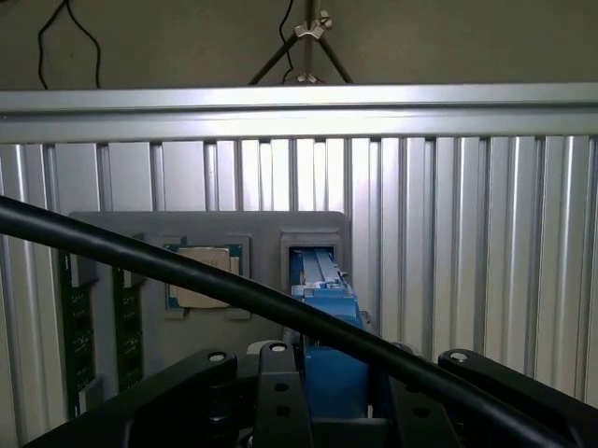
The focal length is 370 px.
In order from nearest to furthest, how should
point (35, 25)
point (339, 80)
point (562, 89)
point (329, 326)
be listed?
1. point (329, 326)
2. point (562, 89)
3. point (339, 80)
4. point (35, 25)

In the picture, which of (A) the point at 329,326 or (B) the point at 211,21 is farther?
(B) the point at 211,21

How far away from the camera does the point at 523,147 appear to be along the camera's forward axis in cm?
26.6

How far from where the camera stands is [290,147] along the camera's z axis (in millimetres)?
265

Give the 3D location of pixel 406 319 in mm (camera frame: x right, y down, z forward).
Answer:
(81, 69, 275)

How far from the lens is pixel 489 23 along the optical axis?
112.9cm

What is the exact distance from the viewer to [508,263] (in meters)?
0.27

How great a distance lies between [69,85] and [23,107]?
102.1 cm

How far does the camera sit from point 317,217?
0.857 ft

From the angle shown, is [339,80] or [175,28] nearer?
[339,80]

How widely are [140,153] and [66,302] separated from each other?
0.11 metres

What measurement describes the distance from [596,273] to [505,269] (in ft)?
0.23

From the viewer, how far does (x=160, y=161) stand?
0.875 ft

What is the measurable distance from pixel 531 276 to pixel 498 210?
57 millimetres

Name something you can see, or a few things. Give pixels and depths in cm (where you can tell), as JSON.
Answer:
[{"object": "black cable", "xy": [234, 289]}, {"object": "holder", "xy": [167, 351], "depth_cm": 26.8}]

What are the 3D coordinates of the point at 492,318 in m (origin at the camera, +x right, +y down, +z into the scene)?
(0.147, 0.069, 0.276)

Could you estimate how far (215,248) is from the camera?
24.9 centimetres

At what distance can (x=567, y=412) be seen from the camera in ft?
0.27
